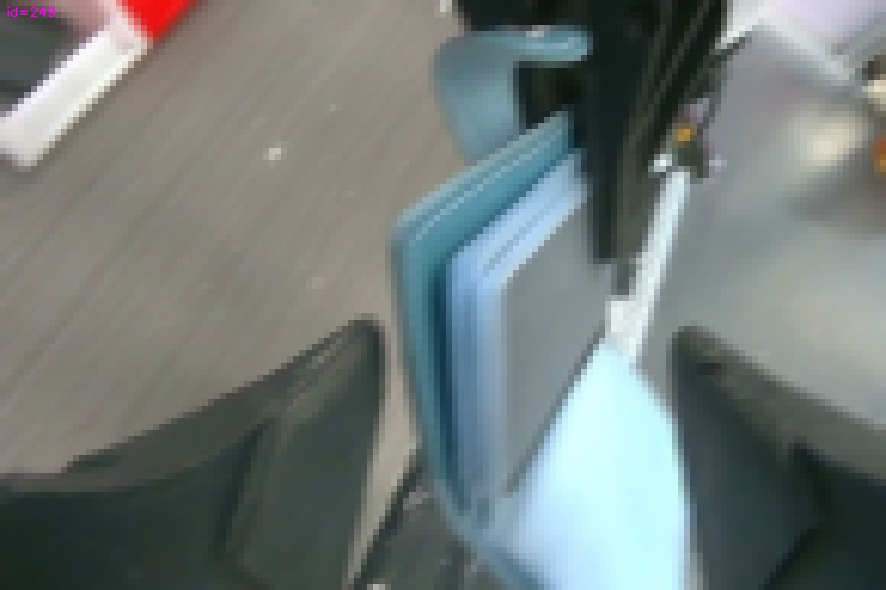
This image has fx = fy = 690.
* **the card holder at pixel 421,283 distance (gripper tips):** 3.4 cm
